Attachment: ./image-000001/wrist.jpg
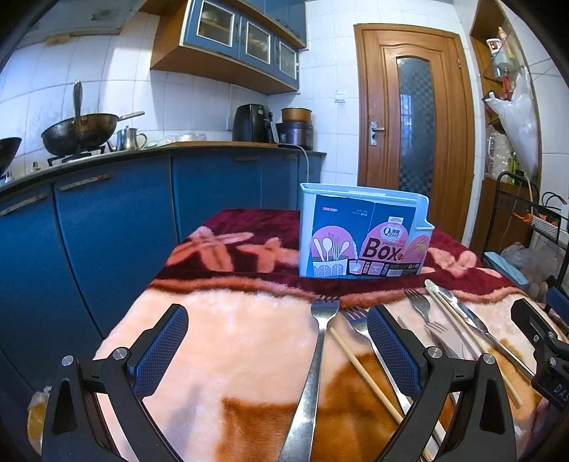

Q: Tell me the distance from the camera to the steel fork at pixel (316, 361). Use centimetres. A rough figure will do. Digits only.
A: 14
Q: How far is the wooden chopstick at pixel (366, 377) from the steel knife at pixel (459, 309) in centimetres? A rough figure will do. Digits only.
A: 16
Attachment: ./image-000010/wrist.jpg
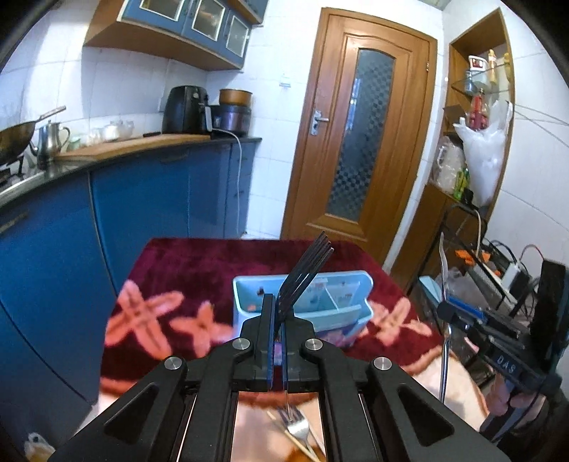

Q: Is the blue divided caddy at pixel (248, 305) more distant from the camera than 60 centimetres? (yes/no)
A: No.
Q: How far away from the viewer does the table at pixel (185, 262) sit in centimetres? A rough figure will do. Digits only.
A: 42
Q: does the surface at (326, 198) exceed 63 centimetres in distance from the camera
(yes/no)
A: Yes.
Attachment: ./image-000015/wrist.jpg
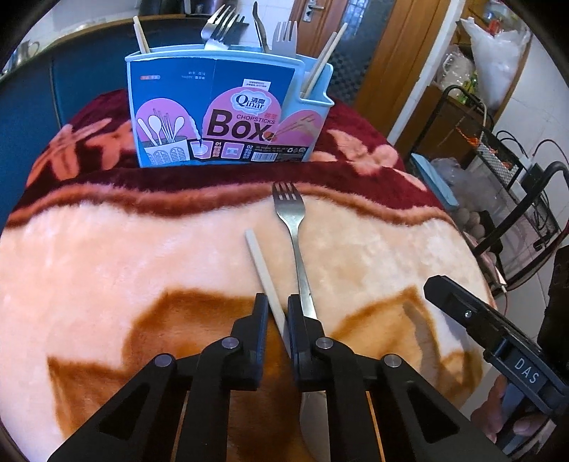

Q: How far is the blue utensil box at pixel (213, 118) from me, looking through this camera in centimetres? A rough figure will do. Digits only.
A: 15
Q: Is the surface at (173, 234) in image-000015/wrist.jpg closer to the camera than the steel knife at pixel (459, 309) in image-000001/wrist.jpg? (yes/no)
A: Yes.
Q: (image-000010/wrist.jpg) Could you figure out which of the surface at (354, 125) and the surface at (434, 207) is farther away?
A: surface at (354, 125)
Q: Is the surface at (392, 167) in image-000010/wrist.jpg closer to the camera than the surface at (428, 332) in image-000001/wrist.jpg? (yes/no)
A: No.
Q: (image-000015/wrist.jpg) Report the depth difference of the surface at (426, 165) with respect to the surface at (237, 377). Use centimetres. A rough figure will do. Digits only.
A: 42
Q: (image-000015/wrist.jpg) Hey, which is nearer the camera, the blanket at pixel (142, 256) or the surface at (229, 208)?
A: blanket at pixel (142, 256)
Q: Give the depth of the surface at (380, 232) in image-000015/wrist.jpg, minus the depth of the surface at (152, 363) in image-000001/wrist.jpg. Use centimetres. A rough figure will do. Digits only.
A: 12
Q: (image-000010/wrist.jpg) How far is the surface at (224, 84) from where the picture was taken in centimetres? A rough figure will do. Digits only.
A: 130
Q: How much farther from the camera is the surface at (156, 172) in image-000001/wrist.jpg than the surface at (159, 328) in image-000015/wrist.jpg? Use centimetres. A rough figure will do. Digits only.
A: 46
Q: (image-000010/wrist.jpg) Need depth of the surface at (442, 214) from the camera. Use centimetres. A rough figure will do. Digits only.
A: 93
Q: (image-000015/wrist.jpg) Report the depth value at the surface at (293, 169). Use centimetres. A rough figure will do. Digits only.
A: 21
